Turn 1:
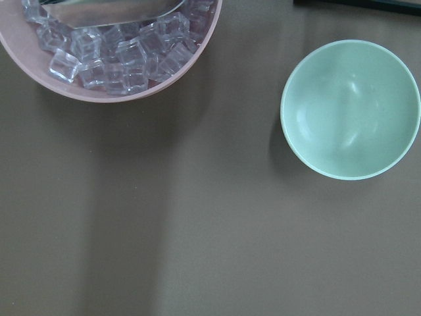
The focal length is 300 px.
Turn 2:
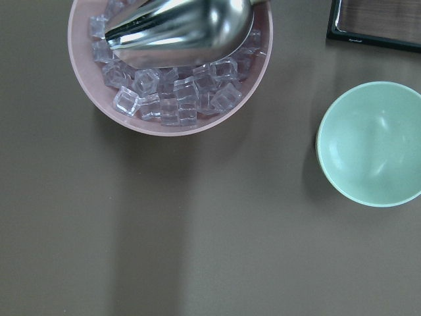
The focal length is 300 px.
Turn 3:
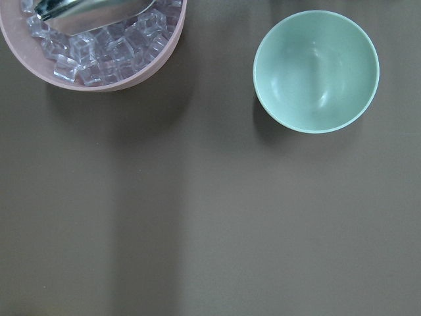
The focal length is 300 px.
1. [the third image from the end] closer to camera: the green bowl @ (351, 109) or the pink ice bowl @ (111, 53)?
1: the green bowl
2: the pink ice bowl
2
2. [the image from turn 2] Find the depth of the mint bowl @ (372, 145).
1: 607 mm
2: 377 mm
2
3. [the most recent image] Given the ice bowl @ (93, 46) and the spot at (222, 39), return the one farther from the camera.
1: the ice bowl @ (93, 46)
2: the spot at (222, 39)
2
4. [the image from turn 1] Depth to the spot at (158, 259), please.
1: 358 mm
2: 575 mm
1
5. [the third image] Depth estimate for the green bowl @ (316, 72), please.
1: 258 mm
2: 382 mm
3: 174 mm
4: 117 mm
2
